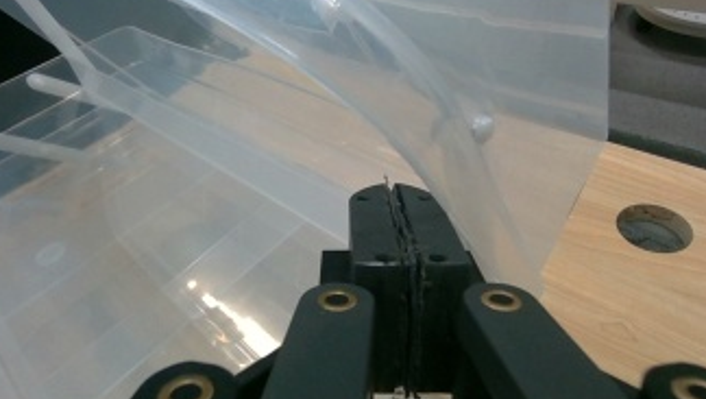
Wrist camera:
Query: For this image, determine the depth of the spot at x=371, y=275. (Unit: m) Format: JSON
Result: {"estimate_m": 0.082}
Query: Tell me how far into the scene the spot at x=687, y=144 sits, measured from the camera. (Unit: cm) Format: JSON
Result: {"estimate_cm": 126.0}
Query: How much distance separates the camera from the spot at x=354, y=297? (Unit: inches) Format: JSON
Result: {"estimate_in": 2.9}
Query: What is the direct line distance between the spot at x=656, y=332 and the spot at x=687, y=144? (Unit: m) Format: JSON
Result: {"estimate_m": 1.220}
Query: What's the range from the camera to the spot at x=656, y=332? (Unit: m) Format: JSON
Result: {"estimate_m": 0.292}
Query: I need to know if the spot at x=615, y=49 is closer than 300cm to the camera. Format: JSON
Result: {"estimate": true}
